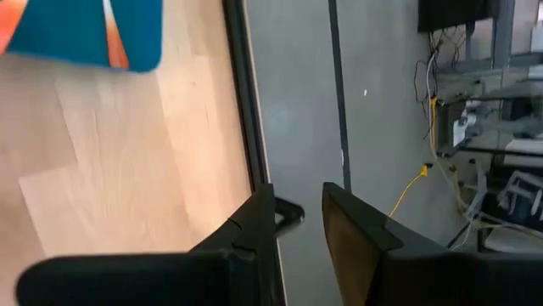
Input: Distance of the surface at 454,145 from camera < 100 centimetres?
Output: no
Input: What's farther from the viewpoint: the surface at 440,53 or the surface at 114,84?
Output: the surface at 440,53
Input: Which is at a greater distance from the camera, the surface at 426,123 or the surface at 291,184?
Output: the surface at 426,123
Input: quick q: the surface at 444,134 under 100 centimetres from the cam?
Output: no
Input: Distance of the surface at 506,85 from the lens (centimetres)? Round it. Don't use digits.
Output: two hundred fifty-seven centimetres
